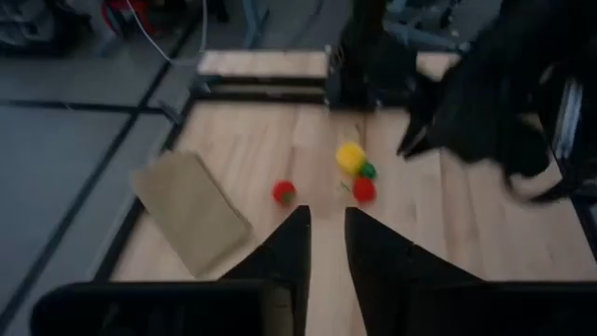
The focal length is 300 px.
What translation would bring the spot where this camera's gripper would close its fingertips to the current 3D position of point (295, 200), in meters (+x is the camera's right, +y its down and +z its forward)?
(-0.020, 0.032, 0.425)

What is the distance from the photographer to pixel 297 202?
53.2 centimetres

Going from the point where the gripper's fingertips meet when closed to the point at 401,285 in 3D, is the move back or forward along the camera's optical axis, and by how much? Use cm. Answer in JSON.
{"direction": "back", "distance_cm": 4.9}

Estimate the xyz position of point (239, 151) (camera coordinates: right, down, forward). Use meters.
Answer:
(-0.126, -0.040, 0.620)

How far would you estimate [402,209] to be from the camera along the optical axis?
51.7cm

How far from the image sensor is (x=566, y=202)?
50.2cm

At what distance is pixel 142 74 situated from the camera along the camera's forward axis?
2.340 metres

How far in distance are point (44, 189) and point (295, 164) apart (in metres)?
1.861

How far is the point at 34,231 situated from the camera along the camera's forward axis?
5.161 feet

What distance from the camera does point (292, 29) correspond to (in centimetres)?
253.6

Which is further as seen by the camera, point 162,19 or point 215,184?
point 162,19

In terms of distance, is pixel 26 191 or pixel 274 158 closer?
pixel 274 158

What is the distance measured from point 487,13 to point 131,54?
113.57 inches

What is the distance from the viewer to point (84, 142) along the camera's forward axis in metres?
1.925

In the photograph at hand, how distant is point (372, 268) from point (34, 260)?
6.486 ft

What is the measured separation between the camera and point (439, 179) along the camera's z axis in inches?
21.53

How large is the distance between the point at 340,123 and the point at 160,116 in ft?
5.670

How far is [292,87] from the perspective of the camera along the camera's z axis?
715 mm

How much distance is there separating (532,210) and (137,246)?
669 millimetres

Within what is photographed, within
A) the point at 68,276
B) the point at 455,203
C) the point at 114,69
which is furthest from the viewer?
the point at 114,69

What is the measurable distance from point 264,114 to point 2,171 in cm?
209.1

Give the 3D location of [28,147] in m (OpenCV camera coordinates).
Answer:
(-1.760, -0.150, 1.931)

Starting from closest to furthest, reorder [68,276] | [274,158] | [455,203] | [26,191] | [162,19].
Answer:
[455,203] → [274,158] → [68,276] → [26,191] → [162,19]

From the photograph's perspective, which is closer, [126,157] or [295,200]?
[295,200]

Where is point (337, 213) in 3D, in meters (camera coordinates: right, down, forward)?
(0.062, 0.071, 0.512)

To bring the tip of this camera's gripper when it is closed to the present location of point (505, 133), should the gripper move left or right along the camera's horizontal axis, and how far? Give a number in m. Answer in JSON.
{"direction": "right", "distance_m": 0.136}

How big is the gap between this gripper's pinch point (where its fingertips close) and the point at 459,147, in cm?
16.8
